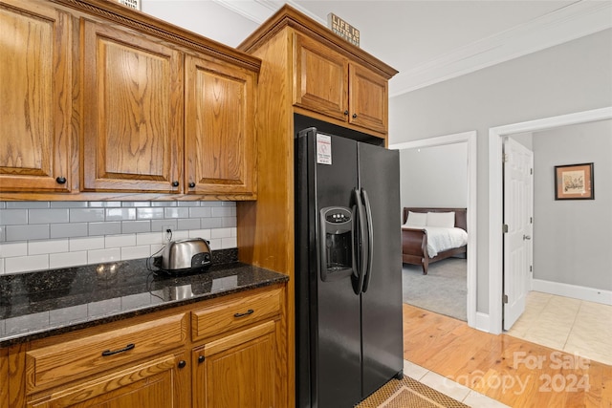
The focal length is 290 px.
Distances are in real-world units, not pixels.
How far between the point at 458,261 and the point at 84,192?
665 cm

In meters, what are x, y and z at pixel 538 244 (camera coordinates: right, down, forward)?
(3.40, 0.59, 4.19)

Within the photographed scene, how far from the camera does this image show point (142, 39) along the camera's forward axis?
1454 millimetres

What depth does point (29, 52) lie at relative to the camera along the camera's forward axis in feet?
3.85

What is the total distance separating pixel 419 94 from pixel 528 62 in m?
1.05

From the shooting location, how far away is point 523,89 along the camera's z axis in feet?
8.89

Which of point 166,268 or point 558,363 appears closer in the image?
point 166,268

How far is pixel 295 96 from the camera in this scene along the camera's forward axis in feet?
5.45

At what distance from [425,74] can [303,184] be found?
262cm

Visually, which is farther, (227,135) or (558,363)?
(558,363)

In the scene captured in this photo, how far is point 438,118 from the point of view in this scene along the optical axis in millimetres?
3279

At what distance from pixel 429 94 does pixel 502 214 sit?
1.56m

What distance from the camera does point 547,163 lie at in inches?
162

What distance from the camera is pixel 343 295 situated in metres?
1.74

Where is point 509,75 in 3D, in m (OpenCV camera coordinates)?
(1.98, -1.26, 2.79)

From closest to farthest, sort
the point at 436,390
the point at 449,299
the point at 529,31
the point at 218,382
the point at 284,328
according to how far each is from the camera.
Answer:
the point at 218,382 → the point at 284,328 → the point at 436,390 → the point at 529,31 → the point at 449,299

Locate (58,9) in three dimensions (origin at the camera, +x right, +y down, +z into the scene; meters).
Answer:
(-1.06, -0.84, 1.23)

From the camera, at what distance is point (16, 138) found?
45.3 inches

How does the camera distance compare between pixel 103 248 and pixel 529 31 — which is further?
pixel 529 31

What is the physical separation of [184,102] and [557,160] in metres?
4.88

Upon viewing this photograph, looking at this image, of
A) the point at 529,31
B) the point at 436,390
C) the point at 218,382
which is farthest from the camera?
the point at 529,31

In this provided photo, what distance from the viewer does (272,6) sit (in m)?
2.26

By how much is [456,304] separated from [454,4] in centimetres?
327
